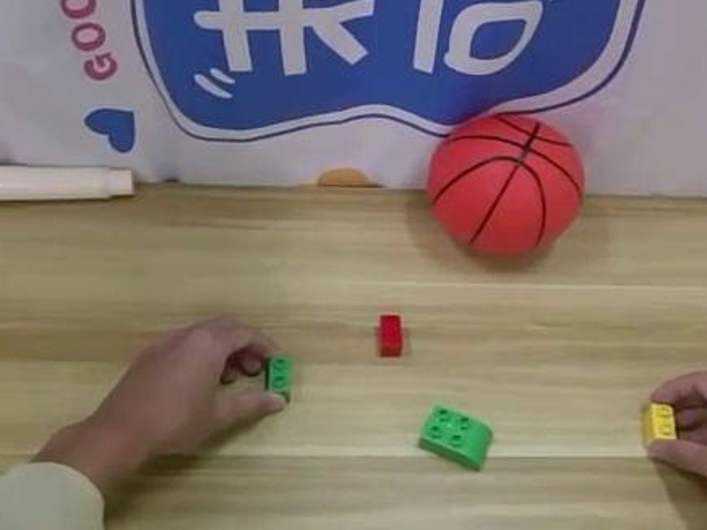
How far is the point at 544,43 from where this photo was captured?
61.4cm

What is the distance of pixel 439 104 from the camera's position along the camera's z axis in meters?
0.65

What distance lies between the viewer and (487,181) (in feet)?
2.00

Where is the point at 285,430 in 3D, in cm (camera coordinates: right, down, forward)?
(-4.9, 13.3, 57.0)

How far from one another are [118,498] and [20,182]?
321 mm

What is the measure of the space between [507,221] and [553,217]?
1.58 inches

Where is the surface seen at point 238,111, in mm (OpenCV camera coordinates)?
(-95, -140, 637)

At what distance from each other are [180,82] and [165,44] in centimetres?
4.0

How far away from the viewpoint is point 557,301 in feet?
2.17

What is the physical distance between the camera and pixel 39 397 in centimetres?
57.1

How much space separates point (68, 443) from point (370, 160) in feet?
1.26

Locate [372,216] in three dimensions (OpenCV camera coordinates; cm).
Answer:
(1.8, -5.0, 71.7)

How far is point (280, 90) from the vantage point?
0.62 meters

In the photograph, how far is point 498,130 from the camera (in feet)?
2.02

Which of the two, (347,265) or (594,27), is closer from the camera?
(594,27)

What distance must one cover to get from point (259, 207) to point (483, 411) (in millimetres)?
288

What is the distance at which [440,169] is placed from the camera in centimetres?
64.6

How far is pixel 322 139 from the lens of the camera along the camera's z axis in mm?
687

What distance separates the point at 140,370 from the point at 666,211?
1.719 ft
